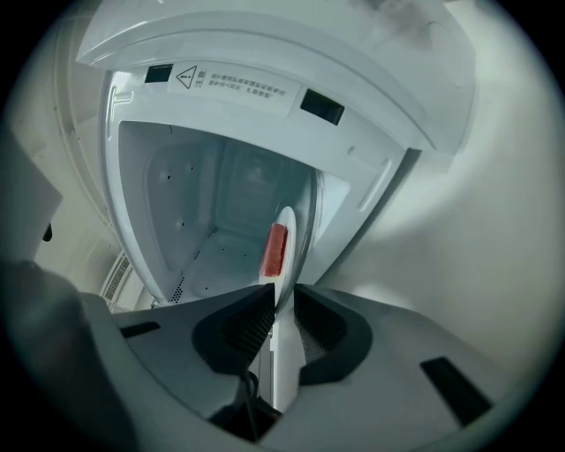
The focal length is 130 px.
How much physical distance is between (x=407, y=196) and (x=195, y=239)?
15.08 inches

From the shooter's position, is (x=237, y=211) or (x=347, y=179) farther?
(x=237, y=211)

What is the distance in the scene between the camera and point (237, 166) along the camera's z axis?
286 mm

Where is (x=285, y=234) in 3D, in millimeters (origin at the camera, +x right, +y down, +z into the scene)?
(0, 15, 154)

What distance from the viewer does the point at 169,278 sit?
18.0 cm

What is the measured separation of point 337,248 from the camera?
11.0 cm

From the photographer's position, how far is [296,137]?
64 mm

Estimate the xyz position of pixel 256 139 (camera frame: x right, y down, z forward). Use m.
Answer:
(-0.015, -0.044, 0.064)

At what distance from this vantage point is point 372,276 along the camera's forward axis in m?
0.10

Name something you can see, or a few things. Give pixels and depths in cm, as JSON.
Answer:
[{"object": "open microwave", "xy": [168, 202], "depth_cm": 16.4}, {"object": "red food", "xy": [277, 250], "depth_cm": 14.7}, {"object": "white plate", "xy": [288, 228], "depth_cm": 15.3}]

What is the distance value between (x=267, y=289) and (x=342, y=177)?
0.313 ft

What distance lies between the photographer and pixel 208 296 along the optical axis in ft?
0.76

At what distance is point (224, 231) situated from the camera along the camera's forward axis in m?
0.38

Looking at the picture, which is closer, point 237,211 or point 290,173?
point 290,173

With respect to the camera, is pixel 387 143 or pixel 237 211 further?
pixel 237 211

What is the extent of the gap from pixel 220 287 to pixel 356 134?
1.096 feet

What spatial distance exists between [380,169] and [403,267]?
6.9 centimetres

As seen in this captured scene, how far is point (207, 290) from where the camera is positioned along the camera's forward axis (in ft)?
0.78
